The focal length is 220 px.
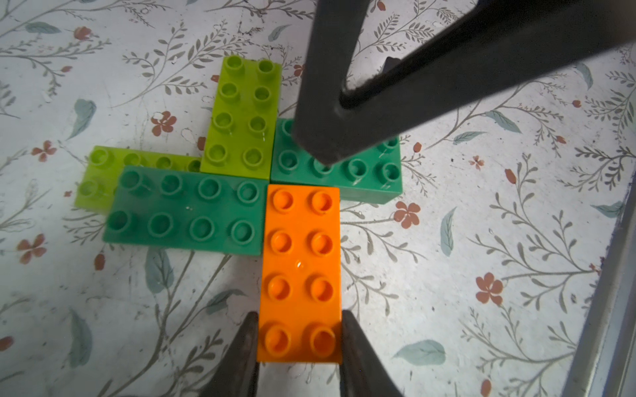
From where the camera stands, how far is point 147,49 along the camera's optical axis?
0.512ft

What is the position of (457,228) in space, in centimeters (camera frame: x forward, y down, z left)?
(13.9, 1.9, -9.8)

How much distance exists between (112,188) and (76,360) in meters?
0.078

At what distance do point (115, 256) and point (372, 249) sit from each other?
141mm

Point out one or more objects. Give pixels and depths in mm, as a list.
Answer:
- orange brick (300,261): 87 mm

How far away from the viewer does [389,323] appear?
121 mm

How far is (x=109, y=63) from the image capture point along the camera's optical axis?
150mm

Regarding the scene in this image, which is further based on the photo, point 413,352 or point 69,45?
point 69,45

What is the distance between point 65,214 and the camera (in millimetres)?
122

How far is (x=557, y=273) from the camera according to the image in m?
0.138

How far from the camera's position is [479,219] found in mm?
142

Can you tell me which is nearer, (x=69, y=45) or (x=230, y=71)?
(x=230, y=71)

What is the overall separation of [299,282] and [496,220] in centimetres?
14.0

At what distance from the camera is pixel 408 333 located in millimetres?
121

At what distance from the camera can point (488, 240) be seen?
0.139m

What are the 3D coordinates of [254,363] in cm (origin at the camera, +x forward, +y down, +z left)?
(7.9, 5.5, 1.7)

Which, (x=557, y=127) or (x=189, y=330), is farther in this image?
(x=557, y=127)

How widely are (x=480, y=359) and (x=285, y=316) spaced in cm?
11.7
